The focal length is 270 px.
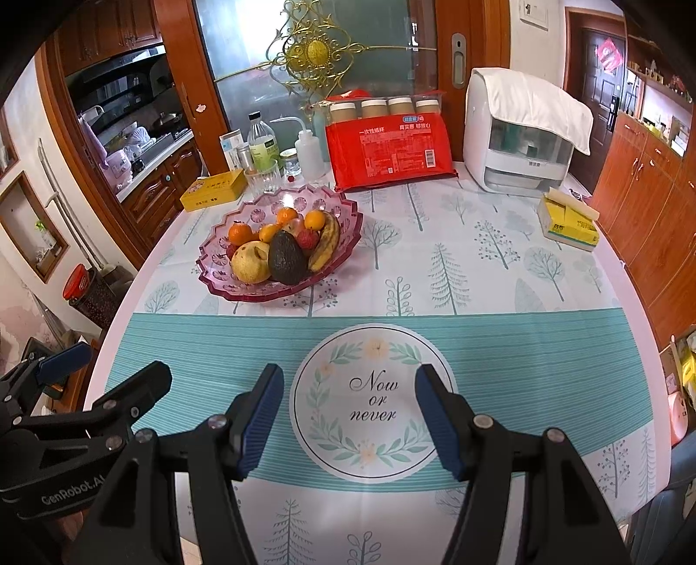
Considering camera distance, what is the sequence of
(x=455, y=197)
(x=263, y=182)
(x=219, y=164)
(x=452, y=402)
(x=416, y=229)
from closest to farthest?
(x=452, y=402)
(x=416, y=229)
(x=455, y=197)
(x=263, y=182)
(x=219, y=164)

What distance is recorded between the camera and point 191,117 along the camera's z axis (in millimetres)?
564

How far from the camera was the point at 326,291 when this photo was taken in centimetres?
40.3

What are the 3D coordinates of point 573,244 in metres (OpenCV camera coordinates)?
(0.473, -0.115, 0.401)

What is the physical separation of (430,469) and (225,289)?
35.4cm

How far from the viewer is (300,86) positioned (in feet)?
1.764

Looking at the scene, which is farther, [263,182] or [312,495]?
[263,182]

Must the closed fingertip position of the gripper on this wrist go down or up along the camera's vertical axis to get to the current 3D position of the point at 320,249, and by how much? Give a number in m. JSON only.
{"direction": "up", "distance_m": 0.109}

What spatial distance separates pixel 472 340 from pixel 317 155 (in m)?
0.539

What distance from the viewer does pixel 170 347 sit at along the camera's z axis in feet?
1.217

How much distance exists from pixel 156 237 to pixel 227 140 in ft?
3.350

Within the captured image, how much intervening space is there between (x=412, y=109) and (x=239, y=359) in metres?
0.598

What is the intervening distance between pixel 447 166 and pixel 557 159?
28.2cm

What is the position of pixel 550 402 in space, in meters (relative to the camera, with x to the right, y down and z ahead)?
(0.265, 0.136, 0.256)

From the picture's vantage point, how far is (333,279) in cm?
41.6

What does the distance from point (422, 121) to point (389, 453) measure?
2.010ft

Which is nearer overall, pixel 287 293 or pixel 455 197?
pixel 287 293

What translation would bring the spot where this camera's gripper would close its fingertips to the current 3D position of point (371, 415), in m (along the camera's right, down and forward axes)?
(0.025, 0.099, 0.159)

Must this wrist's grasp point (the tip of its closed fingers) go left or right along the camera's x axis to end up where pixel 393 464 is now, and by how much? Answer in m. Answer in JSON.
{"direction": "right", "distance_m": 0.048}

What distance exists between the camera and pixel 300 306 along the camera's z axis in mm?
392

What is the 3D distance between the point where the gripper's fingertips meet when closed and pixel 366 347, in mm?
215

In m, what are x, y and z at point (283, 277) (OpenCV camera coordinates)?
(-0.093, -0.032, 0.371)

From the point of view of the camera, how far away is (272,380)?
0.331ft

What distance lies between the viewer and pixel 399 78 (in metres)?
0.502

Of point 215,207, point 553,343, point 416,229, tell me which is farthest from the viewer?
point 215,207

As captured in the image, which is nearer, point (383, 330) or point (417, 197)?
point (383, 330)

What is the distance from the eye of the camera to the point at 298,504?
0.230 meters
